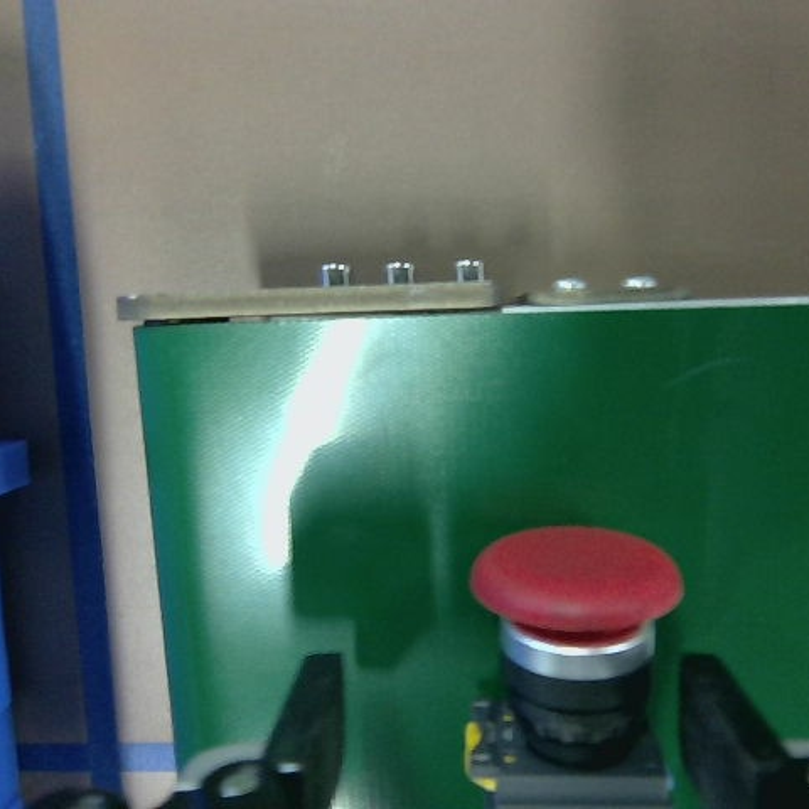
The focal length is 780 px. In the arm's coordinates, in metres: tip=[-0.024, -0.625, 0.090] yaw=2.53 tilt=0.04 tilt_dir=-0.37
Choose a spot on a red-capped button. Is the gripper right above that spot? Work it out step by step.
Red-capped button: pixel (578, 580)
Spot straight below the gripper: (521, 687)
Error right in the picture ≈ 0.012 m
Error up in the picture ≈ 0.023 m
Picture right, in the arm's axes = (cos(yaw), sin(yaw)) = (cos(2.53), sin(2.53)) = (-0.819, 0.574)
Picture up, in the arm's axes = (-sin(yaw), cos(yaw)) = (-0.574, -0.819)
Move = error right * picture right + error up * picture up = 0.012 * (-0.819, 0.574) + 0.023 * (-0.574, -0.819) = (-0.023, -0.012) m
Target = tip + move = (-0.024, -0.625) + (-0.023, -0.012) = (-0.047, -0.637) m
Distance to move = sqrt((-0.023)^2 + (-0.012)^2) = 0.026 m
Lined up (within 0.02 m)? 0.026 >= 0.02, so no
